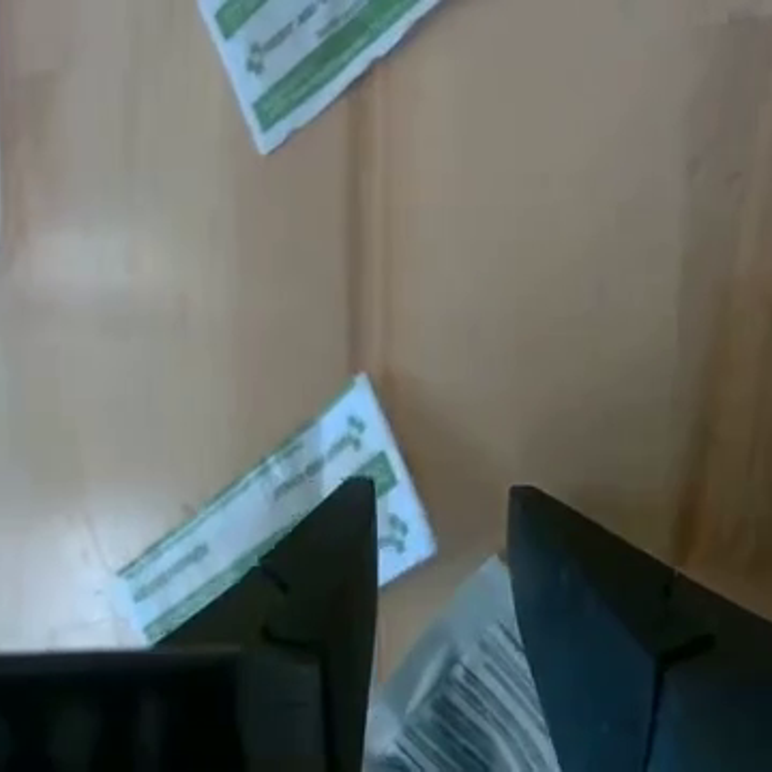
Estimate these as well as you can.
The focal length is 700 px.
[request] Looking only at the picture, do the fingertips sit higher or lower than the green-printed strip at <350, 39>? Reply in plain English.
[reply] In the picture, the fingertips appear lower than the green-printed strip at <350, 39>.
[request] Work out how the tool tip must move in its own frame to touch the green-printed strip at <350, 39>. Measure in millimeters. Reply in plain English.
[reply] Using the gripper's own axes, the move from the fingertips to the green-printed strip at <350, 39> is 16 mm to the left, 74 mm up and 49 mm forward.
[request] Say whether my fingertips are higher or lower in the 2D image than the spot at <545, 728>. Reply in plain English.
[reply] In the 2D image, the fingertips appear higher than the spot at <545, 728>.
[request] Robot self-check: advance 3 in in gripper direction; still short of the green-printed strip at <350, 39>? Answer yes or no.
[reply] no
